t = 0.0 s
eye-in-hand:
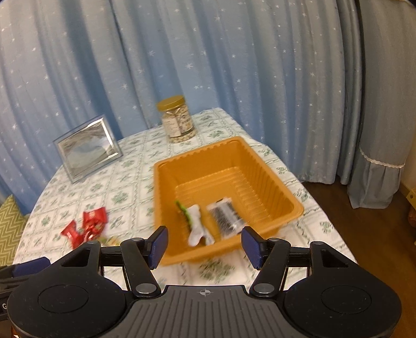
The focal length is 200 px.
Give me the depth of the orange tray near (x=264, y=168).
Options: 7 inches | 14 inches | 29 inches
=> 14 inches
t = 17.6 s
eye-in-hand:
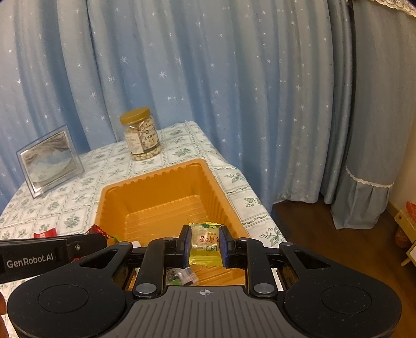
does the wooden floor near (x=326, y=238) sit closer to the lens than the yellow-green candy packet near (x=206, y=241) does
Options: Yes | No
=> No
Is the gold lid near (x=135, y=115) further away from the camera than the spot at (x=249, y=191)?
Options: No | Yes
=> Yes
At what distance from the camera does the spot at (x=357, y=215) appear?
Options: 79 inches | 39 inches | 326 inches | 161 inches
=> 39 inches
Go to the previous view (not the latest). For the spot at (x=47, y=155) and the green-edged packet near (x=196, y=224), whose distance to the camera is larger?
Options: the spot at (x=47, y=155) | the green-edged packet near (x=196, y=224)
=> the spot at (x=47, y=155)
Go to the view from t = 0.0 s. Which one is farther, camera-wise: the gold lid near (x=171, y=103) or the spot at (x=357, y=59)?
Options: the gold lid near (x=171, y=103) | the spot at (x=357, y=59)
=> the spot at (x=357, y=59)
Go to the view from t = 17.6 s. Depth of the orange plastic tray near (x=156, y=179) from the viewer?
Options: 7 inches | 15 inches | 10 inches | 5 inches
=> 15 inches
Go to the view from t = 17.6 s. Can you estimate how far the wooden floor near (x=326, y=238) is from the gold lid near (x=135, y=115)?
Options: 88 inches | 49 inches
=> 49 inches
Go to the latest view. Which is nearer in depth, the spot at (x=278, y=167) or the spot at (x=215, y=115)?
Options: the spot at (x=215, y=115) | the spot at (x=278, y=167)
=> the spot at (x=215, y=115)
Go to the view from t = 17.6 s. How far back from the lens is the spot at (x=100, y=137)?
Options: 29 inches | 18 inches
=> 29 inches
